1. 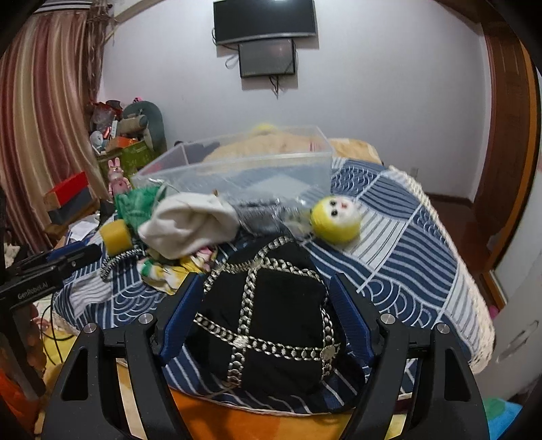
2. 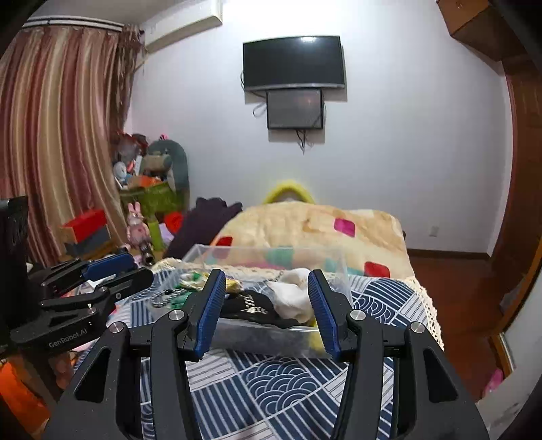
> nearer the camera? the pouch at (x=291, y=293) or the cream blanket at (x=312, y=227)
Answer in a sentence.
The pouch sits closer.
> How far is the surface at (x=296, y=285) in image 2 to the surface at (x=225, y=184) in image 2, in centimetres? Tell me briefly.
Just about 160.7cm.
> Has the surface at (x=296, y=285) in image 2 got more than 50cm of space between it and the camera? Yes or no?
no
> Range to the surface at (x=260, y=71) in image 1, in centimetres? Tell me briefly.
118.8cm, roughly.
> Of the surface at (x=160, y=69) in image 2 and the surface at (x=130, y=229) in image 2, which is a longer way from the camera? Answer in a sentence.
The farther one is the surface at (x=160, y=69) in image 2.
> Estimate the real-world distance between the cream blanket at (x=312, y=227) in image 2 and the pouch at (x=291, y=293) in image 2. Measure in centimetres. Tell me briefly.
approx 55.9cm
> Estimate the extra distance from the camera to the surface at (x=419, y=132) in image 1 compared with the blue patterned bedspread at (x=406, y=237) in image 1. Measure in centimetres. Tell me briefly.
By about 107.0cm.
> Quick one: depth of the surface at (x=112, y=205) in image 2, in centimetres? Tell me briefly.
Somewhere near 147.1cm.
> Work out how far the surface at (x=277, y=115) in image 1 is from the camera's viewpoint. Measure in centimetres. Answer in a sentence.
It's about 143.3cm away.
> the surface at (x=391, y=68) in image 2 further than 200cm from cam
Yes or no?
no
